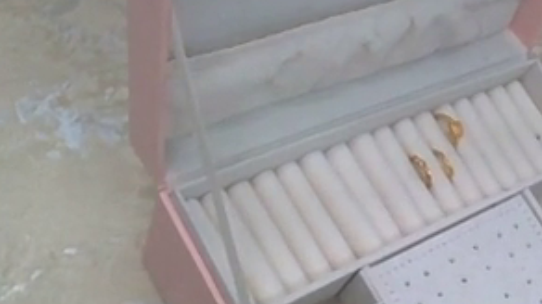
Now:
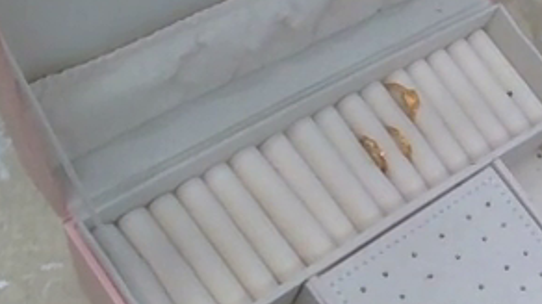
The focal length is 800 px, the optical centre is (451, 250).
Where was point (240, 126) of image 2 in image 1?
[312, 131]
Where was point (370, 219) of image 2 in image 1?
[414, 226]
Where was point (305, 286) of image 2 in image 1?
[357, 274]
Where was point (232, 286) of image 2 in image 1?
[294, 267]
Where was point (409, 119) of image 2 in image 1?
[452, 146]
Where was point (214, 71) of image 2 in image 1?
[302, 79]
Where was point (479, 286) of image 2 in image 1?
[505, 295]
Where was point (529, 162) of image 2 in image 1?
out of view
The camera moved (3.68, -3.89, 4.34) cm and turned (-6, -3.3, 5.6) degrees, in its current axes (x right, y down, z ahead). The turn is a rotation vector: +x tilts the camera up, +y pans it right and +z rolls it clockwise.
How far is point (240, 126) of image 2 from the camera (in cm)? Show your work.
Same point in image 1: (312, 131)
Lens distortion: small
With the camera's turn undone = (312, 131) rotated by (6, 3.3, -5.6) degrees = (342, 57)
Parallax in x = 342 - 240 = 102 px
Pixels from centre = 342 - 451 = -109 px
Depth = (focal length * move right - pixels from centre * move ahead) / parallax = (800 * 3.68 - (-109) * 4.34) / 102 = (2944 - (-473.06)) / 102 = 3417.06 / 102 = 33.5 cm
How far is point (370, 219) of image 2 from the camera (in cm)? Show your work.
Same point in image 1: (414, 226)
Lens distortion: small
With the camera's turn undone = (414, 226) rotated by (6, 3.3, -5.6) degrees = (454, 143)
Parallax in x = 454 - 370 = 84 px
Pixels from centre = 454 - 451 = 3 px
Depth = (focal length * move right - pixels from centre * move ahead) / parallax = (800 * 3.68 - 3 * 4.34) / 84 = (2944 - 13.02) / 84 = 2930.98 / 84 = 34.9 cm
